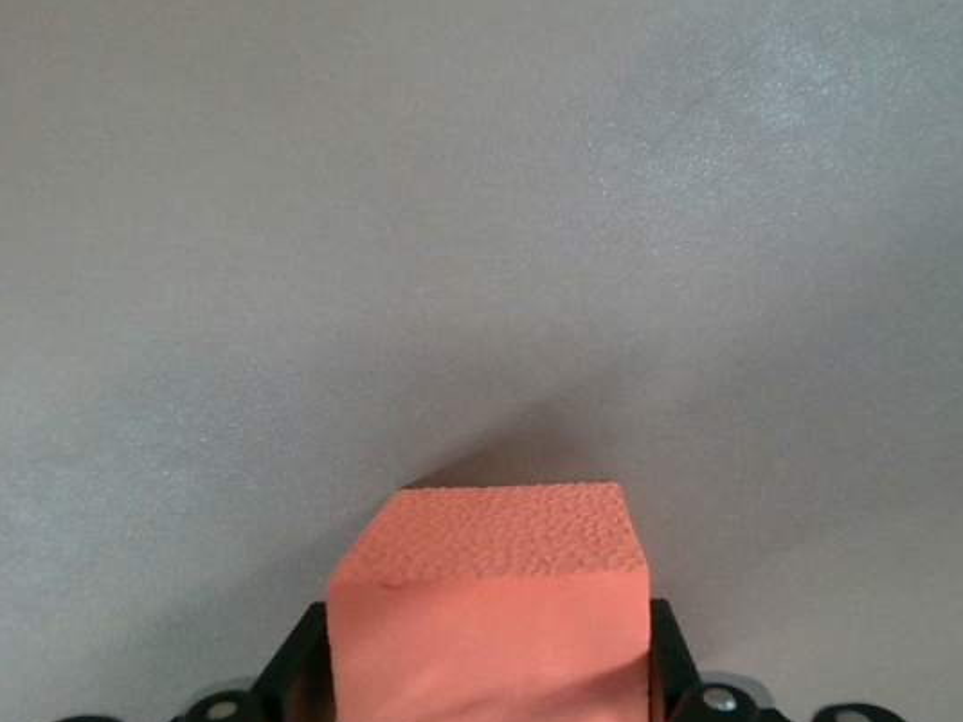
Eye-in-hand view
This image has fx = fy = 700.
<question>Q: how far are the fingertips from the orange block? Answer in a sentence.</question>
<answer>The gap between the jaw tips and the orange block is about 0.040 m.</answer>
